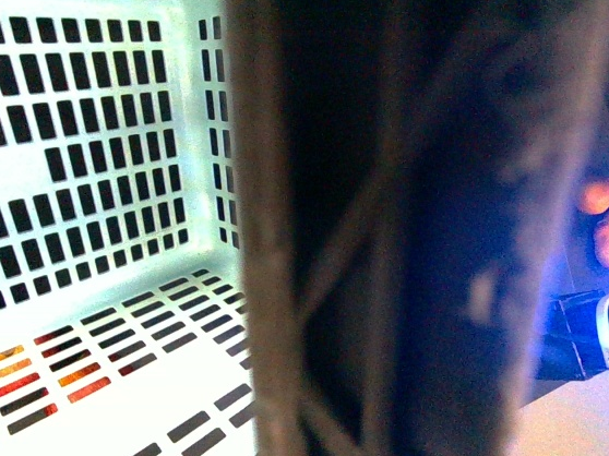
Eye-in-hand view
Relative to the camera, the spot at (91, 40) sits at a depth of 25.5 centimetres.
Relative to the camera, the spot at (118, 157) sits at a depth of 28.6 centimetres.
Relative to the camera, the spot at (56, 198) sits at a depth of 27.0 centimetres.
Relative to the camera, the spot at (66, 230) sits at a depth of 28.1 centimetres.
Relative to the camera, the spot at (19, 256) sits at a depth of 26.6 centimetres.
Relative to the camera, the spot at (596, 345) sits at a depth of 30.1 centimetres.
